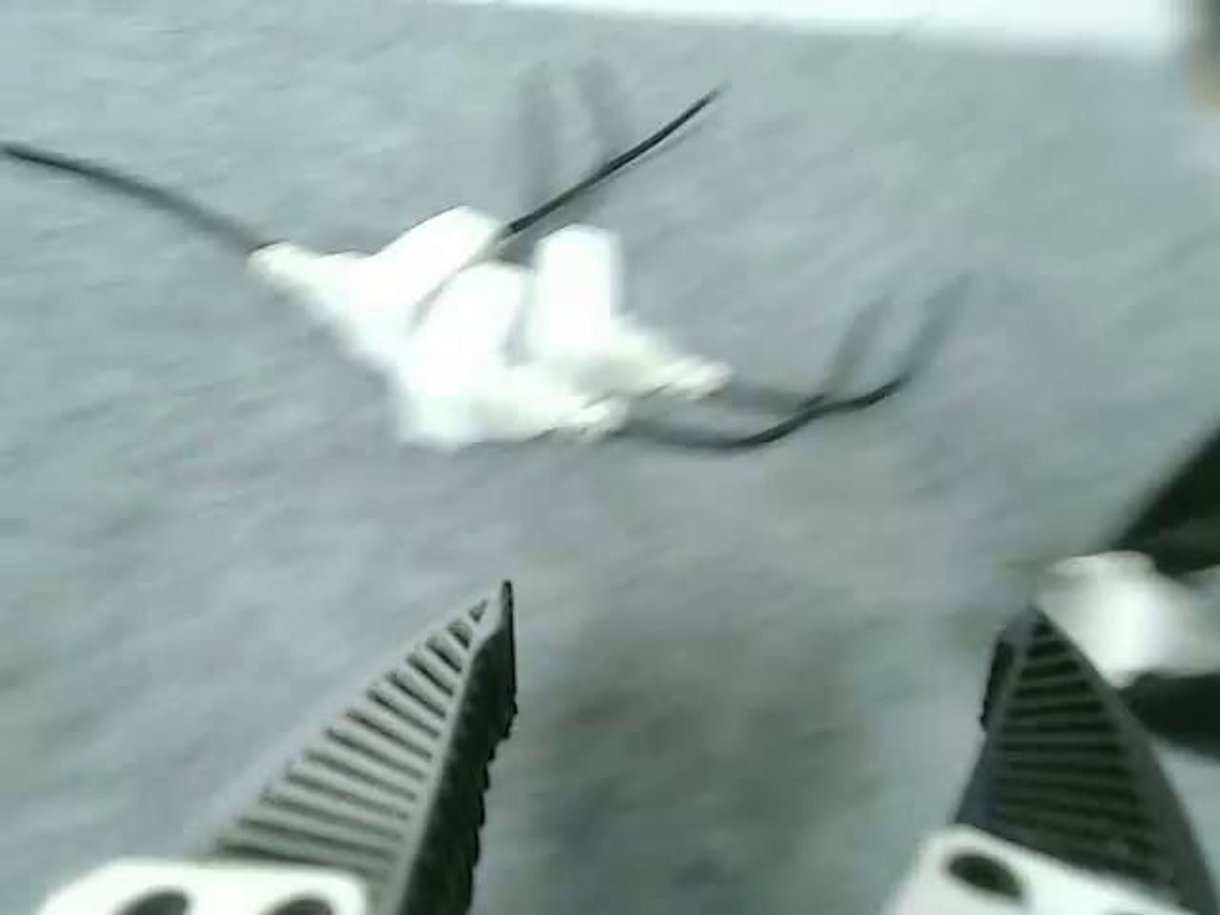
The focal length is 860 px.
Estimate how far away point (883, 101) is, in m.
0.255
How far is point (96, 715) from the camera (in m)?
0.170
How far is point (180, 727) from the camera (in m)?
0.171
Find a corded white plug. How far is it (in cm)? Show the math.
Location: (582, 334)
Opposite edges: (536, 255), (655, 392)
Size in the image = √((655 − 536)² + (392 − 255)²) = 181 px
Physical size ≈ 4.7 cm
Depth = focal length × physical size / size in the image = 860 × 4.7 / 181 = 22.3 cm
